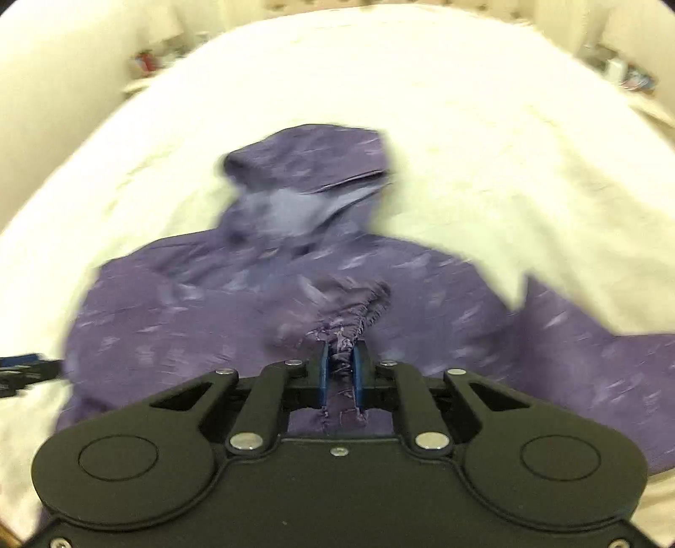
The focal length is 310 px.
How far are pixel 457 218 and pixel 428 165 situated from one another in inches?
4.17

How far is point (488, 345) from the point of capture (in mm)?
234

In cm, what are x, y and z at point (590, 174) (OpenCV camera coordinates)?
(36.7, -15.9, 33.4)

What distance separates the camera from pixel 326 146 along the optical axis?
0.40m

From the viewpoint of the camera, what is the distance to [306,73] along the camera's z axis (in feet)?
2.06

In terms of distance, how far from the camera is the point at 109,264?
319 millimetres

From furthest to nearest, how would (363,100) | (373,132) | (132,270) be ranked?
(363,100), (373,132), (132,270)

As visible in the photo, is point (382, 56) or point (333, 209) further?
point (382, 56)

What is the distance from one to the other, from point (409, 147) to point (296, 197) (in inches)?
7.55

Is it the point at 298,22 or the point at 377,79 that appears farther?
the point at 298,22

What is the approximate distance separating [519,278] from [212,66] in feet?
3.40

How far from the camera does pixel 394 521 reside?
0.04 metres

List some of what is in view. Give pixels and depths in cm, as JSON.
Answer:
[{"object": "bed", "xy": [464, 139], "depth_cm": 41.9}]

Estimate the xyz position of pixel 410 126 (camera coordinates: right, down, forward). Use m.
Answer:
(0.111, -0.251, 0.454)

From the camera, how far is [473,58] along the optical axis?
0.61m

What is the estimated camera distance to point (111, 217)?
42.0cm

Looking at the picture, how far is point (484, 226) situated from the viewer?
32.4 cm

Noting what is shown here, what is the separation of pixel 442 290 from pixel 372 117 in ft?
1.20
